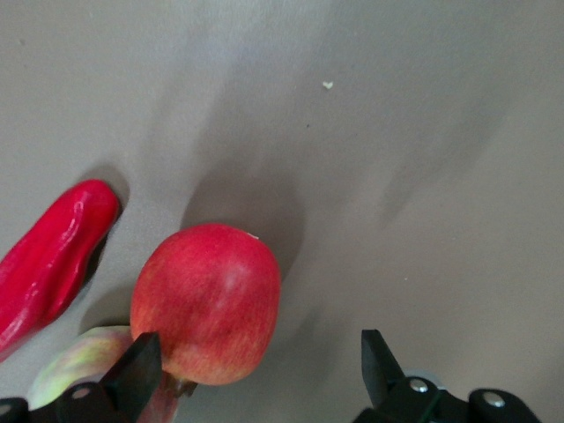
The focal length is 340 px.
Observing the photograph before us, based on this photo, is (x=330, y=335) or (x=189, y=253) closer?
(x=189, y=253)

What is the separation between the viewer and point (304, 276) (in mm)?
216

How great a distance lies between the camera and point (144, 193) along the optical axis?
0.19 m

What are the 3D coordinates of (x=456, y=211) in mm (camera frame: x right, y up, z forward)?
(107, 1, 211)

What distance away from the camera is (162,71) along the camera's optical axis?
17.0cm

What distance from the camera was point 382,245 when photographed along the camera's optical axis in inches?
8.40

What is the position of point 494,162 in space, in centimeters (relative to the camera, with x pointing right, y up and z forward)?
(12.6, 3.0, 20.2)

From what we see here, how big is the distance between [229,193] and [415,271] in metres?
0.13

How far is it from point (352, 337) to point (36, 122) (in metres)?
0.23

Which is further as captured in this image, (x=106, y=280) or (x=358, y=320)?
(x=358, y=320)

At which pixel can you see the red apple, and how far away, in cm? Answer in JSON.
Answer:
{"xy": [207, 300], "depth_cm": 14.1}

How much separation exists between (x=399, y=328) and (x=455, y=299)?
43 mm

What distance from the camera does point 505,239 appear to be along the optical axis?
22.1 centimetres

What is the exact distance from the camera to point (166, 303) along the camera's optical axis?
14.1 cm

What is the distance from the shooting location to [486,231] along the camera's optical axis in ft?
0.71

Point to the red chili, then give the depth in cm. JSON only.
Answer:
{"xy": [48, 260], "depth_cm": 16.4}

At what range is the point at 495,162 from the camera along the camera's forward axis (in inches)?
7.97

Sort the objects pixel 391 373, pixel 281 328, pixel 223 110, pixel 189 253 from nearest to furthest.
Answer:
pixel 391 373
pixel 189 253
pixel 223 110
pixel 281 328

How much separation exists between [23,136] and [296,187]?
0.478ft

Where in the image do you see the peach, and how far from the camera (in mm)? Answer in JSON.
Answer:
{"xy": [75, 361], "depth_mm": 170}
